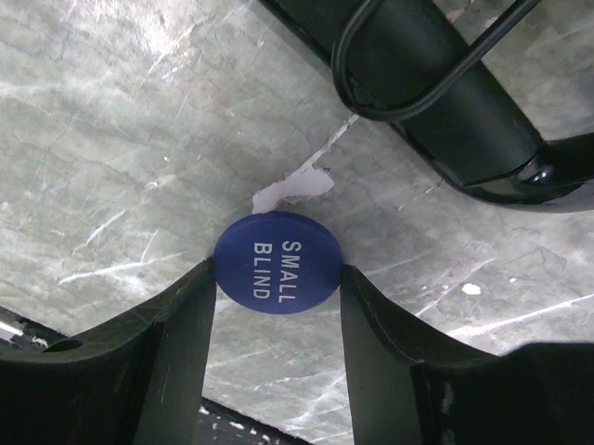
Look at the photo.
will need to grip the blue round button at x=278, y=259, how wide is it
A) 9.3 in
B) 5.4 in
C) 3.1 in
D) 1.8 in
D
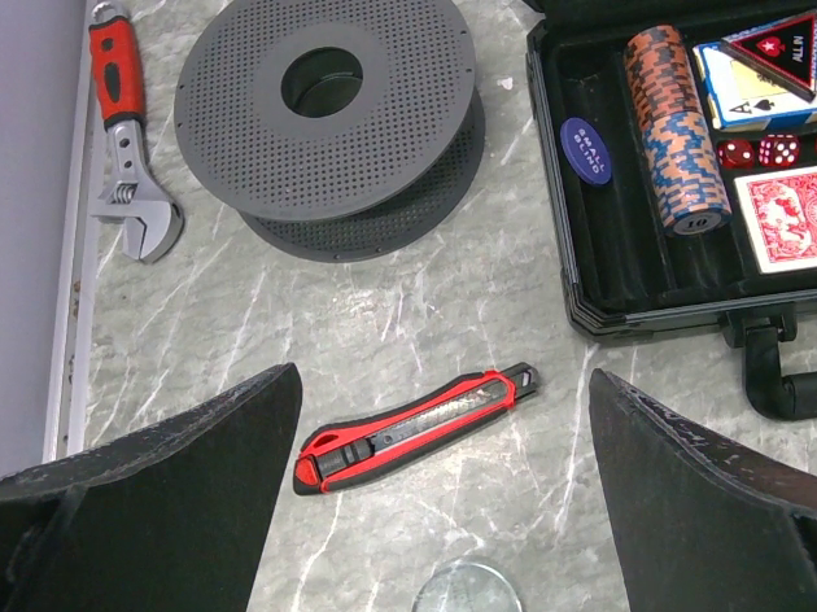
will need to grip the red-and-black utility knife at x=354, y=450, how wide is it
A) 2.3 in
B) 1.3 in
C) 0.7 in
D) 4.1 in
B
